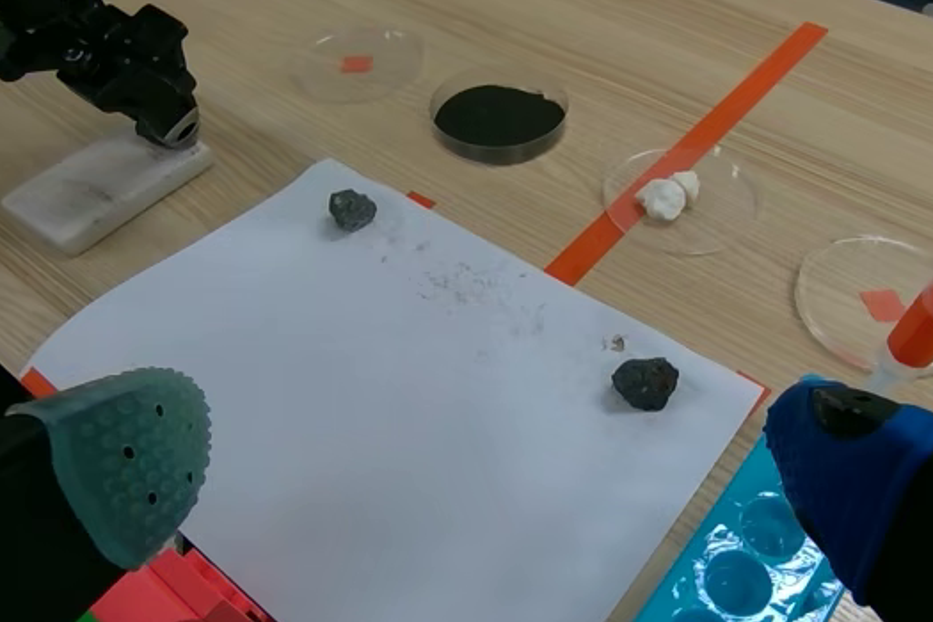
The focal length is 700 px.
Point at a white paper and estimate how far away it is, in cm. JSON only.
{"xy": [386, 429], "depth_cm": 32.3}
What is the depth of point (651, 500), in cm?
30.2
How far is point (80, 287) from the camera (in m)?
0.373
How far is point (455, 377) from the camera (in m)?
0.338
